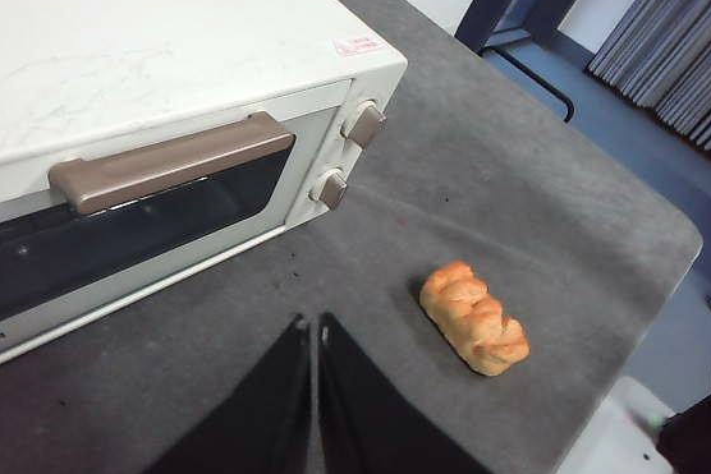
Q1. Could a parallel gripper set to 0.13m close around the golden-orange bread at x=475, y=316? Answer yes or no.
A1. Yes.

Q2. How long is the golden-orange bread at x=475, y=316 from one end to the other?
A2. 0.105m.

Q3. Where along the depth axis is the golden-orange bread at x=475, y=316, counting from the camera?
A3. 0.507m.

